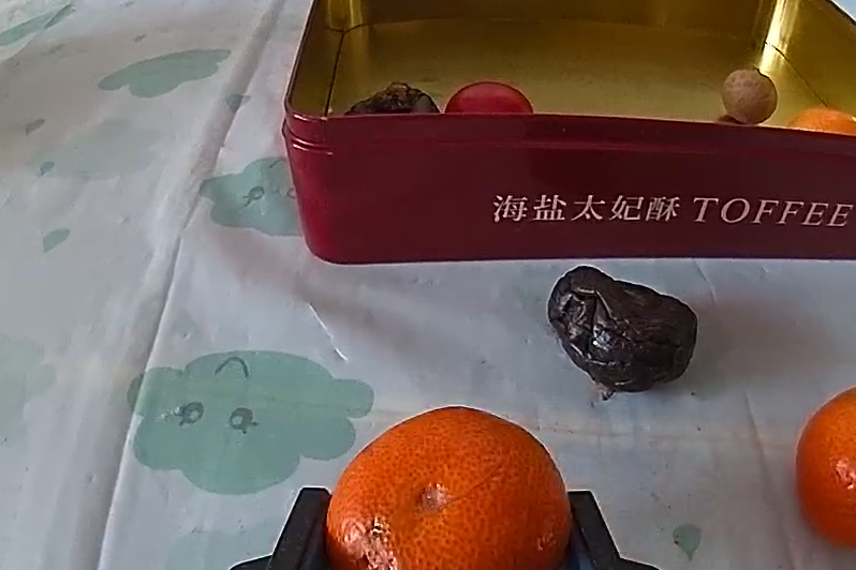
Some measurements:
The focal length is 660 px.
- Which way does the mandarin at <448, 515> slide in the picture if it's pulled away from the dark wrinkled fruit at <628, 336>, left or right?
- left
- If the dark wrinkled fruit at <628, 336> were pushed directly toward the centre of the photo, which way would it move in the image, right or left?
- left
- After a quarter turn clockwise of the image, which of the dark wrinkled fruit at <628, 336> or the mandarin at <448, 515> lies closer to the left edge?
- the mandarin
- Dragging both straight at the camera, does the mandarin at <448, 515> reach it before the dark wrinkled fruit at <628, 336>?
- yes
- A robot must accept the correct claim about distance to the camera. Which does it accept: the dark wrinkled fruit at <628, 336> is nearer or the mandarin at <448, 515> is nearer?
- the mandarin is nearer
